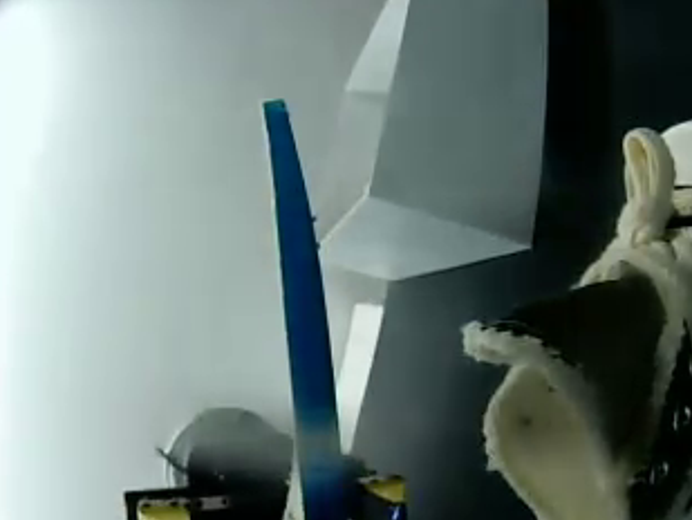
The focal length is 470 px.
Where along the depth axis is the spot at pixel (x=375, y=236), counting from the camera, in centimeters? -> 45.6 centimeters
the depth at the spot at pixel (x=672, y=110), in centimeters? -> 23.0 centimeters
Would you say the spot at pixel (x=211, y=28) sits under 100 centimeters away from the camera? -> no
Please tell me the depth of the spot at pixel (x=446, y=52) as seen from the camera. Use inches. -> 14.6 inches
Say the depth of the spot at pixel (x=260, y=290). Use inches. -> 60.7 inches
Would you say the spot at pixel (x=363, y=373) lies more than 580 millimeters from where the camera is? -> yes
